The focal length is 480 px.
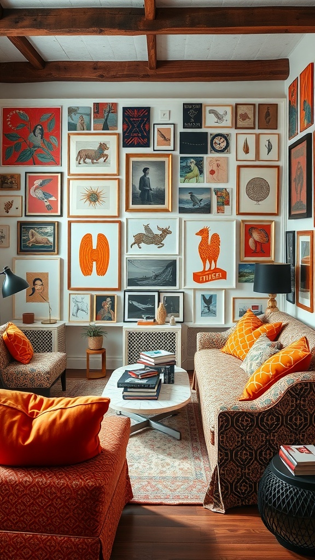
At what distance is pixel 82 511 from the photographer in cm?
183

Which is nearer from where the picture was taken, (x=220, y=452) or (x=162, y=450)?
(x=220, y=452)

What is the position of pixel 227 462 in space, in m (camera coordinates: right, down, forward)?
(0.39, 1.01, 2.65)

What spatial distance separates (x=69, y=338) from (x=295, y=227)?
9.31 ft

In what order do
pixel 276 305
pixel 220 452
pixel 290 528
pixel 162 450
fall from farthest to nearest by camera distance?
pixel 276 305 → pixel 162 450 → pixel 220 452 → pixel 290 528

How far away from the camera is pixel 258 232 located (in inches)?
212

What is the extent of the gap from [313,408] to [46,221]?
150 inches

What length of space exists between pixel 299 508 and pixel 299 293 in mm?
2709

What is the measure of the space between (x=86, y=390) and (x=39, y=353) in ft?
2.23

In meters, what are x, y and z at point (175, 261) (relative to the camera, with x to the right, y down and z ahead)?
(0.21, -0.21, 5.44)

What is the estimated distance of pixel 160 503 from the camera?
272 centimetres

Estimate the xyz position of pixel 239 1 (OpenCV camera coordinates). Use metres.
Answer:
(0.66, -2.25, 3.86)

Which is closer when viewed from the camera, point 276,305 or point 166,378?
point 166,378

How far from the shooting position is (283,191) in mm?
5352

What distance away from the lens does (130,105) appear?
17.6 ft

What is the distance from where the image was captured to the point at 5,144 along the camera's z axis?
5.44 metres

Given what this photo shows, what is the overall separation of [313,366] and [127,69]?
394 centimetres

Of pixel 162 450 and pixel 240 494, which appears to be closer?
pixel 240 494

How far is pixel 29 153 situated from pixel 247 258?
275 cm

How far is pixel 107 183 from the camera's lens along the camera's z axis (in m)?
5.43

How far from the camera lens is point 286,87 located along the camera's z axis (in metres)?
5.30

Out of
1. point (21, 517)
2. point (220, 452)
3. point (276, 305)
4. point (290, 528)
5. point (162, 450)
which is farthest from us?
point (276, 305)

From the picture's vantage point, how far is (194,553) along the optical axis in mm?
2275
